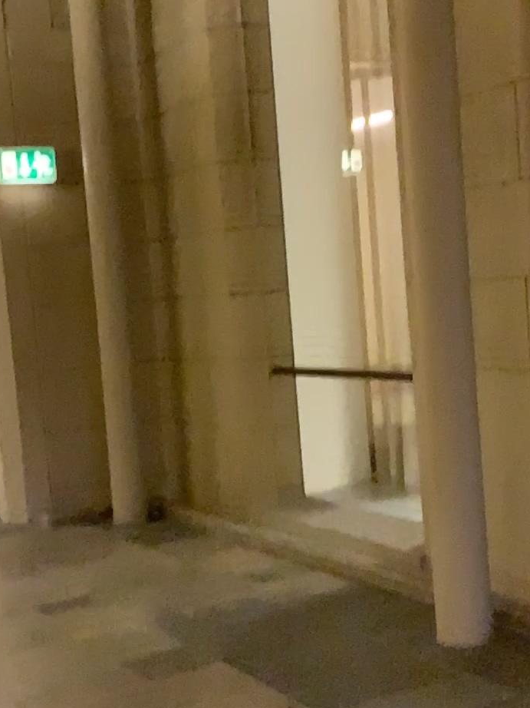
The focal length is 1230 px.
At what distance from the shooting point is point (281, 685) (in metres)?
4.39

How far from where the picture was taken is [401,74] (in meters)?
4.51

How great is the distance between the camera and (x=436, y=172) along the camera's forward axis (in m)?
4.56

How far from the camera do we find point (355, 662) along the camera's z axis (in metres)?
4.59
